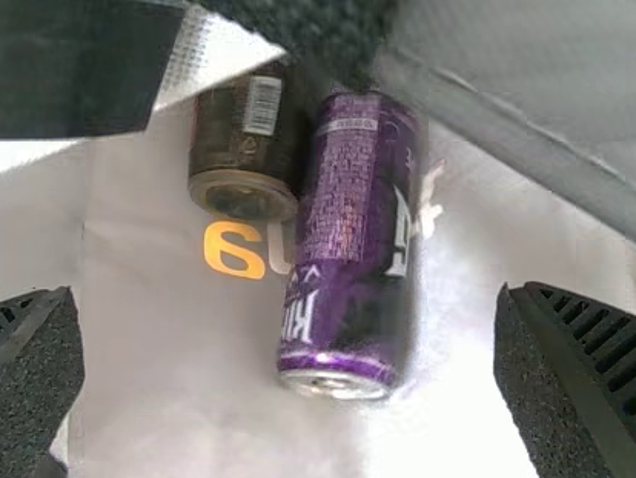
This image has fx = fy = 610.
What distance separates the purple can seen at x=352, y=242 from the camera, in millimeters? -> About 282 millimeters
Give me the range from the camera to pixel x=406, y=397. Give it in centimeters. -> About 28.4 centimeters
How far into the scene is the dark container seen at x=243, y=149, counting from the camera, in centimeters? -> About 31.5 centimeters
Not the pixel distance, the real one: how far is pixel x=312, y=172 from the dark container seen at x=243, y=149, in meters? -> About 0.038 meters
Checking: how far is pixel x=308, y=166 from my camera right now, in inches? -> About 12.5 inches
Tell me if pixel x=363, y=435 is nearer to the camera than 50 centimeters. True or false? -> True
